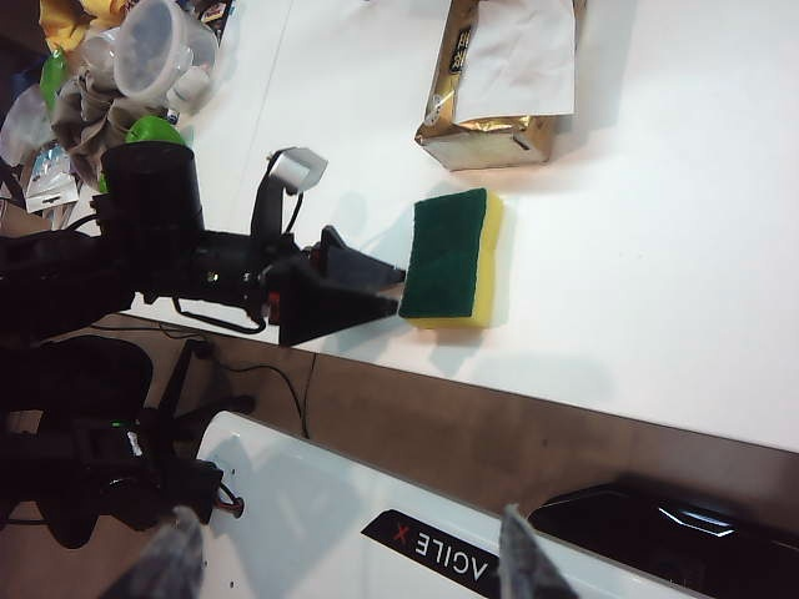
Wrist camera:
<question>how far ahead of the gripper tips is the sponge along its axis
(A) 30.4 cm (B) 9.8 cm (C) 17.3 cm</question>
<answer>(A) 30.4 cm</answer>
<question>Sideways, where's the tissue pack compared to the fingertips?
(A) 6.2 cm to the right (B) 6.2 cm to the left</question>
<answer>(A) 6.2 cm to the right</answer>
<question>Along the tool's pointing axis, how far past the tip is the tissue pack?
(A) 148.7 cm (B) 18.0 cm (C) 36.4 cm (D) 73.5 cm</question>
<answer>(C) 36.4 cm</answer>
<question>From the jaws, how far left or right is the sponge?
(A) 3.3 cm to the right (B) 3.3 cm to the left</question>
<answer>(A) 3.3 cm to the right</answer>
